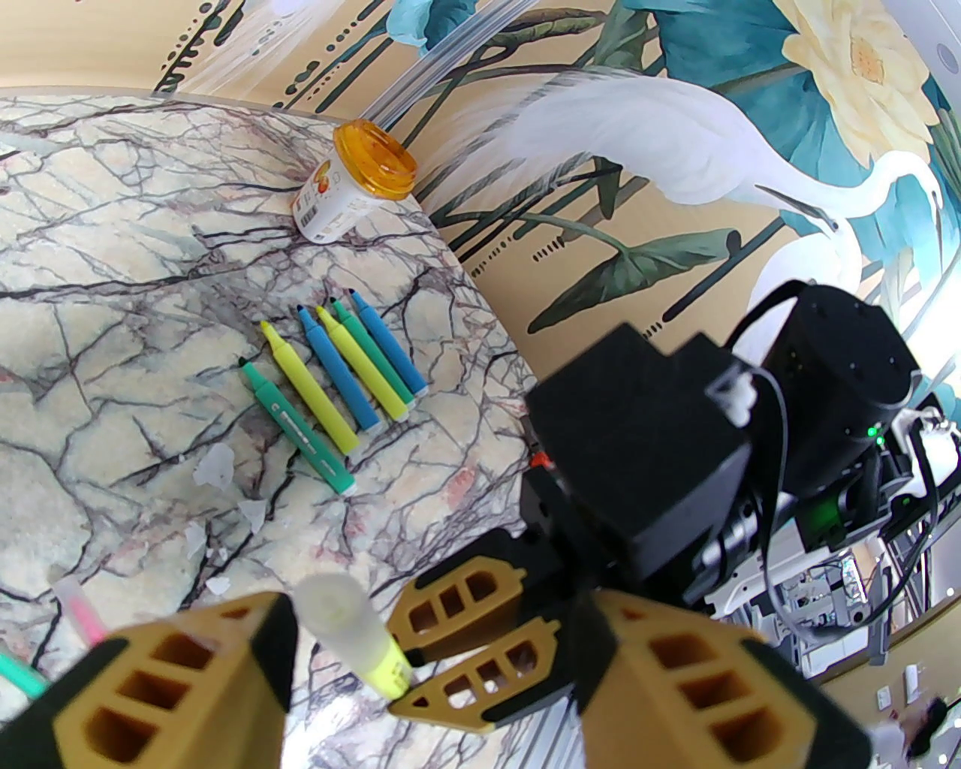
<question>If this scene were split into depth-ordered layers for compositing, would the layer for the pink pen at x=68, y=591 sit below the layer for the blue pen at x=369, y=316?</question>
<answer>no</answer>
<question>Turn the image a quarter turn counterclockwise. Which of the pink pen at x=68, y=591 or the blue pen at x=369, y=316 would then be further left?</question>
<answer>the blue pen</answer>
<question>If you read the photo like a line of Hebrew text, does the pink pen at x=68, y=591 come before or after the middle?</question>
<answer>after</answer>
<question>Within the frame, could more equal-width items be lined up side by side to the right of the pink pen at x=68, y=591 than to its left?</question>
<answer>yes</answer>
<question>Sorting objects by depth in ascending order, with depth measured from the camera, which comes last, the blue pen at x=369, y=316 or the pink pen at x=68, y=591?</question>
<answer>the blue pen</answer>
